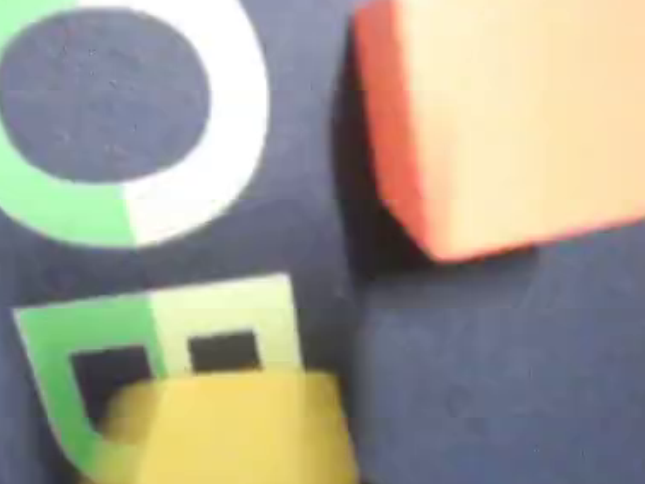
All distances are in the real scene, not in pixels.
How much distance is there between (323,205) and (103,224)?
3.2 cm

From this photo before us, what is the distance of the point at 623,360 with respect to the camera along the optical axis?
0.310 feet

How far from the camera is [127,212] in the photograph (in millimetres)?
82

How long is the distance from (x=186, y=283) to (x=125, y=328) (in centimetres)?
1.2

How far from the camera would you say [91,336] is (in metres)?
0.088

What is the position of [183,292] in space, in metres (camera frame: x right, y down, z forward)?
(-0.021, 0.007, 0.086)

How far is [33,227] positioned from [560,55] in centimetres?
6.9

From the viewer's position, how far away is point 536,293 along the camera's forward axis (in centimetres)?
9.0

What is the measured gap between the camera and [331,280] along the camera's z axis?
0.088m

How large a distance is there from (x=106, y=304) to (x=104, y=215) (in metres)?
0.014

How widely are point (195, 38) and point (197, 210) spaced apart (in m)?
0.023

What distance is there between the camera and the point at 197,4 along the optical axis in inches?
2.93

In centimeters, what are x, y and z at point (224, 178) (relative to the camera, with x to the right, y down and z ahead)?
(-1.4, -0.9, 8.2)

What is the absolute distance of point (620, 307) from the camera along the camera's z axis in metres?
0.092

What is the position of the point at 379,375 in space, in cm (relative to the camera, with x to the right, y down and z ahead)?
(0.9, 2.1, 9.3)

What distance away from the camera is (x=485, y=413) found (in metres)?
0.096

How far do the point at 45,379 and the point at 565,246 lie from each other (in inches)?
3.18

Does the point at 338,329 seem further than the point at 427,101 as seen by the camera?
Yes

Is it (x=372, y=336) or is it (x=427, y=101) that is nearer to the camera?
(x=427, y=101)

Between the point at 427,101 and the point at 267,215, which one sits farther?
the point at 267,215

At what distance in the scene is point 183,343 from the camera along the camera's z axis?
0.292ft
